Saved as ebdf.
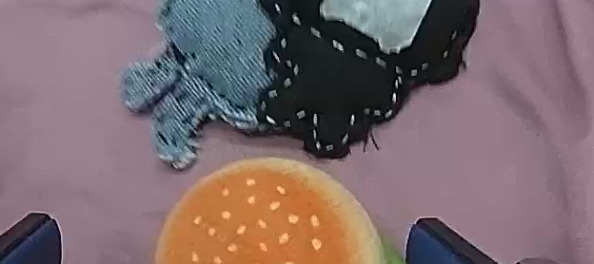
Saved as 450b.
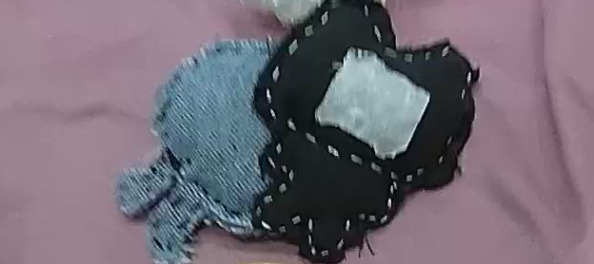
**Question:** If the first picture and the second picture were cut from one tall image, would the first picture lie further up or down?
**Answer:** down

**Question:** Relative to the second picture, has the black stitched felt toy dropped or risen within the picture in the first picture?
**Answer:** risen

